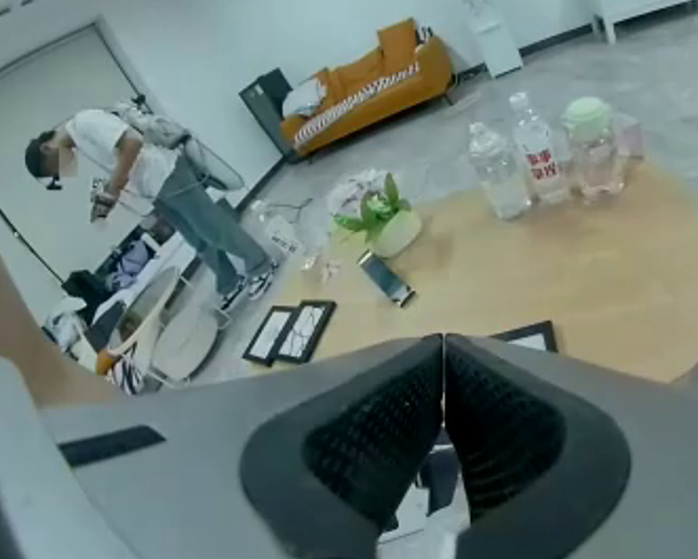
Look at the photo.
The spot at column 327, row 9 vs the spot at column 471, row 119, which is nearer the lens?
[a] the spot at column 471, row 119
[b] the spot at column 327, row 9
-> [a]
Checking: how far is the spot at column 319, row 39 from my camera right now?
[a] 7.29m
[b] 4.44m
[c] 2.71m
[d] 11.95m
-> [c]
What's the depth to the spot at column 488, row 60?
[a] 2.89m
[b] 2.01m
[c] 4.14m
[d] 1.40m
-> [b]
whats closer to the camera the spot at column 374, row 104 or the spot at column 671, row 161
[a] the spot at column 374, row 104
[b] the spot at column 671, row 161
-> [b]
Compute the depth of the spot at column 330, row 3 in camera coordinates.
[a] 9.55m
[b] 4.75m
[c] 2.37m
[d] 19.17m
-> [c]
What distance is there between the spot at column 471, row 119 and the spot at column 488, row 60?
[a] 2.14m
[b] 1.27m
[c] 0.75m
-> [c]
Calculate the distance from the spot at column 327, row 9 to the spot at column 671, row 161.
[a] 5.86m
[b] 3.16m
-> [b]
What's the length of the vector from the spot at column 330, row 3 to the spot at column 319, row 39?
[a] 0.14m
[b] 0.40m
[c] 0.23m
-> [b]
